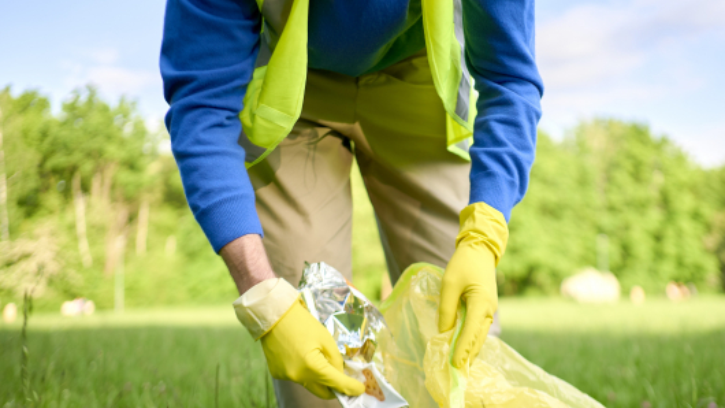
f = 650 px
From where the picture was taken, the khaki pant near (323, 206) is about 99.7 cm away.
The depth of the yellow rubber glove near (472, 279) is 81.4 cm.
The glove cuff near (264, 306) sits 75.2 cm from the camera.
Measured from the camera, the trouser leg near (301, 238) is 95.9 cm away.
